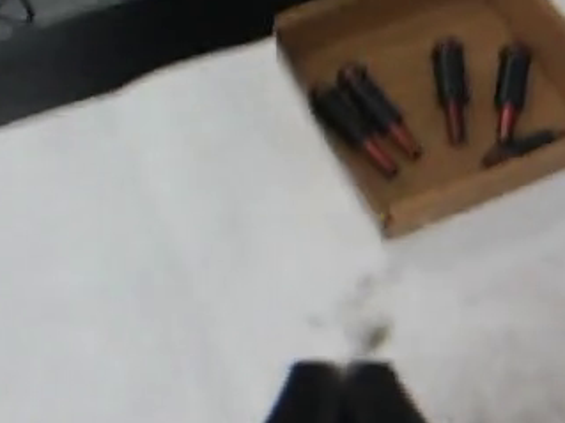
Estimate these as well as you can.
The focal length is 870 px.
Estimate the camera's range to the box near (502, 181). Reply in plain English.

The range from the camera to the box near (502, 181) is 20 inches.

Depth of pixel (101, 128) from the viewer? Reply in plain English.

Measured from the camera, pixel (101, 128) is 22 inches away.

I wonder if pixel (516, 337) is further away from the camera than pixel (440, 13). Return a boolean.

False

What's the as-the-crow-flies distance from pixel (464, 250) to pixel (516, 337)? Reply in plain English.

The actual distance between pixel (464, 250) and pixel (516, 337) is close to 2 inches.

